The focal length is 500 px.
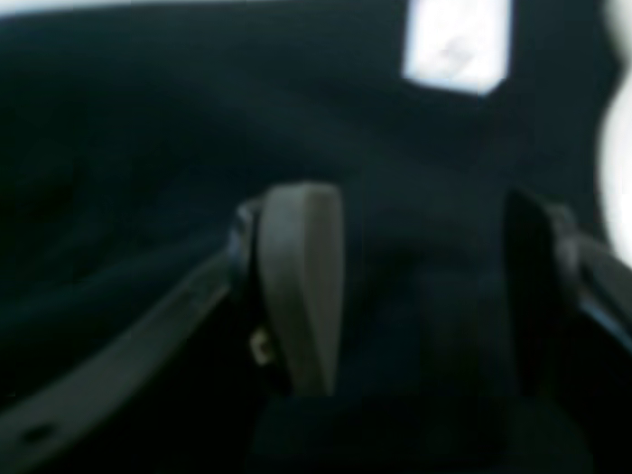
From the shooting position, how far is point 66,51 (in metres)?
0.195

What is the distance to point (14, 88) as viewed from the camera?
0.195 meters

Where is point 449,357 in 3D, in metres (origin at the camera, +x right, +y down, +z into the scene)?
(0.042, 0.039, 0.152)

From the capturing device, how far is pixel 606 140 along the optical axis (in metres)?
0.183

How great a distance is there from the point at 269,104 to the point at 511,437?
139 mm

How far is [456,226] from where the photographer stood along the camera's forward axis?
0.162m

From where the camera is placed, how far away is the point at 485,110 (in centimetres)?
17.7

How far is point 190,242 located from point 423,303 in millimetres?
80

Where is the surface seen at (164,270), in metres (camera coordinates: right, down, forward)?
(-0.047, 0.011, 0.172)

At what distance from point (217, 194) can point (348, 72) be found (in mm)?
64

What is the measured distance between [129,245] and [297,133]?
0.067m

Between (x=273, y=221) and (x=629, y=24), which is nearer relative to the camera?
(x=273, y=221)

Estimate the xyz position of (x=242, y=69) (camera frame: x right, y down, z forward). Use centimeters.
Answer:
(-2.4, -5.9, 18.8)

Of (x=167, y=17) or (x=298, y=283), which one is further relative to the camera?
(x=167, y=17)

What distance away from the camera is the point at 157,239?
0.180 meters

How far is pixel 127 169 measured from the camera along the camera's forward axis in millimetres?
185

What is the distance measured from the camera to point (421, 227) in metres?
0.163

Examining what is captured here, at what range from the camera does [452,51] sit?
0.191 meters

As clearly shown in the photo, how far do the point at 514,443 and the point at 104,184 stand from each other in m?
0.160

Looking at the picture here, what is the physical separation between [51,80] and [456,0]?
0.502ft

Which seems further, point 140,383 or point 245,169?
point 245,169
